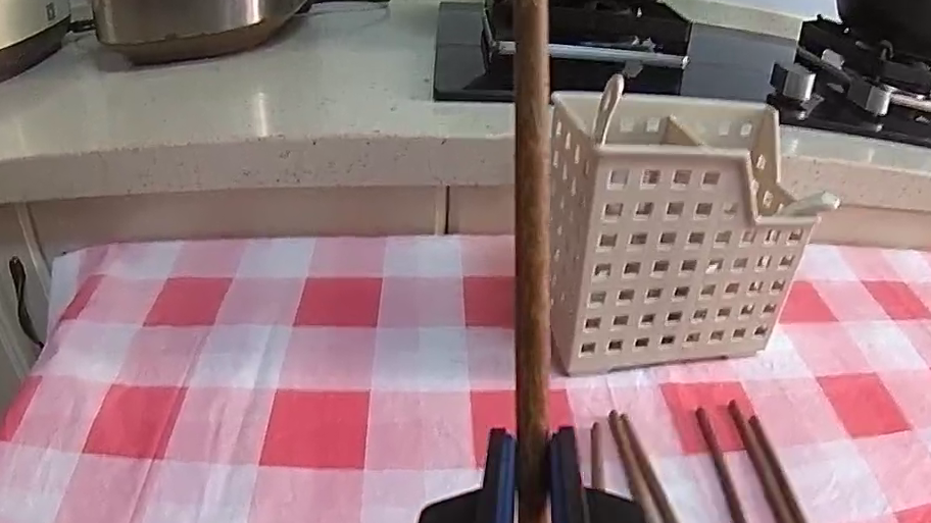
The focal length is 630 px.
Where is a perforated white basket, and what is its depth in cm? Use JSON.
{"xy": [679, 238], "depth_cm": 32.6}
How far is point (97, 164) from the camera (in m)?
0.386
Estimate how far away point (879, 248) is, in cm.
55.0
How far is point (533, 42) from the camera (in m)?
0.115
